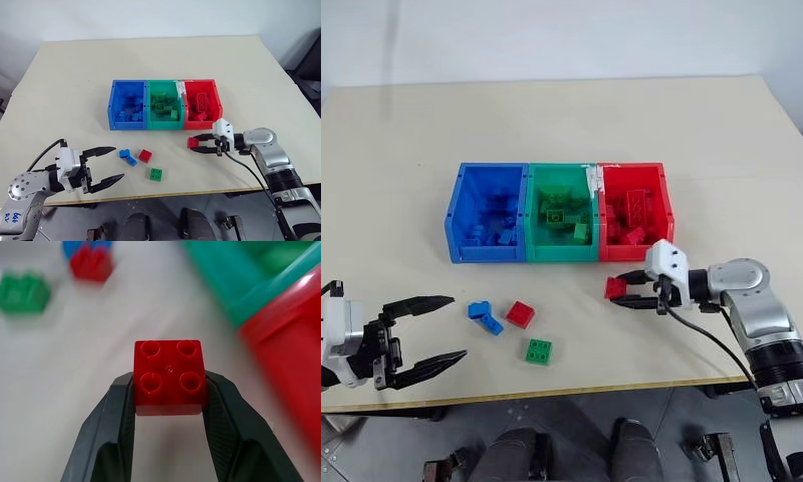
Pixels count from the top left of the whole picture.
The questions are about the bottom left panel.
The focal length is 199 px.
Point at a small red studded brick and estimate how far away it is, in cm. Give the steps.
Pixel: (170, 375)
Endpoints: (169, 340), (170, 415)
Size in pixels = √((170 − 169)² + (415 − 340)²) = 75 px
Real size ≈ 3.3 cm
Distance from the camera = focal length × real size ÷ size in pixels = 199 × 3.3 ÷ 75 = 8.8 cm
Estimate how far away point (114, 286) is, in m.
0.193
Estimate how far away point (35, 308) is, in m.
0.168
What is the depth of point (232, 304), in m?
0.130
